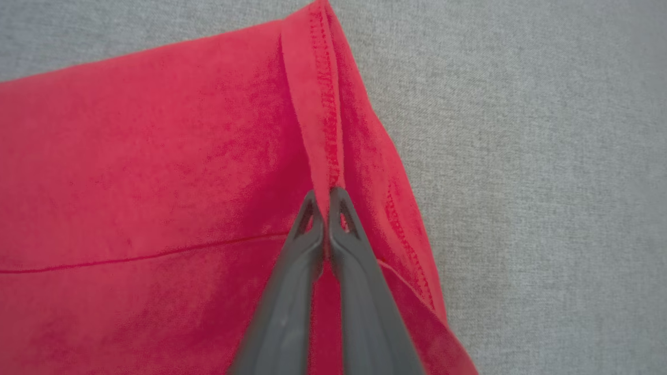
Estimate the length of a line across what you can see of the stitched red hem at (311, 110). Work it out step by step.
Physical span ≈ 1.8 cm
Edge pixels: (295, 113), (339, 106)
Span in the image = √((339 − 295)² + (113 − 106)²) = 45 px
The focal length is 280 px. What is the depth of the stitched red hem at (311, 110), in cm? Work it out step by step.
Distance from the camera = focal length × physical span / span in the image = 280 × 1.8 / 45 = 11.2 cm
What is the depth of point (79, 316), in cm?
9.8
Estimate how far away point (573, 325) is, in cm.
13.9
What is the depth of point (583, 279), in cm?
14.3
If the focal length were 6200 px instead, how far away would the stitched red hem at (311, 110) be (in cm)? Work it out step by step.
Distance from the camera = focal length × physical span / span in the image = 6200 × 1.8 / 45 = 248.0 cm
